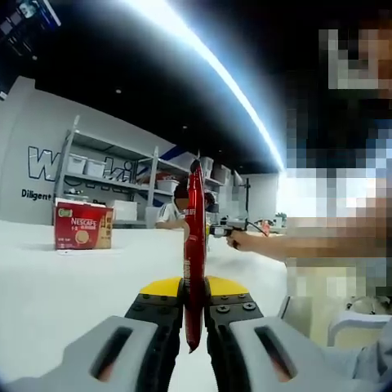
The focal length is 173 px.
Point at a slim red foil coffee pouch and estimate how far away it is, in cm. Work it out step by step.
Location: (194, 245)
Endpoints: (184, 255), (205, 256)
Apparent size = √((205 - 184)² + (256 - 255)²) = 21 px
Real size ≈ 1.2 cm
Distance = focal length · real size / apparent size = 173 · 1.2 / 21 = 9.9 cm
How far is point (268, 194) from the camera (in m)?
4.831
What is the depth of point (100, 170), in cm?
212.5
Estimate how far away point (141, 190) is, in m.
2.772
